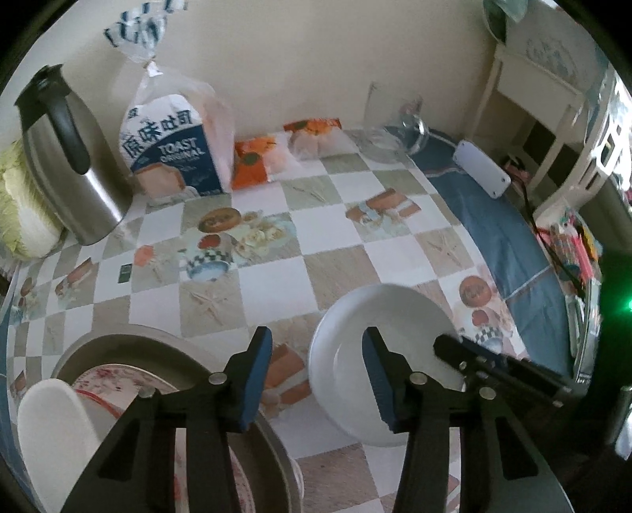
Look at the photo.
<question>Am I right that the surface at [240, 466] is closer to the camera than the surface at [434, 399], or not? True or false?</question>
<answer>False</answer>
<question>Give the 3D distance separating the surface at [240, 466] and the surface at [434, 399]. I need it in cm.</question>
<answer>12.3</answer>
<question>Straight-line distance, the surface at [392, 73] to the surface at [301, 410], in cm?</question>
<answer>51.7</answer>
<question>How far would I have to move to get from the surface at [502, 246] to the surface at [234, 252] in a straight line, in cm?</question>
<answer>35.7</answer>
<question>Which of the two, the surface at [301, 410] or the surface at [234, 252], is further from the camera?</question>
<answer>surface at [234, 252]</answer>
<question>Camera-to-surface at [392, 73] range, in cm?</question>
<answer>31.6</answer>
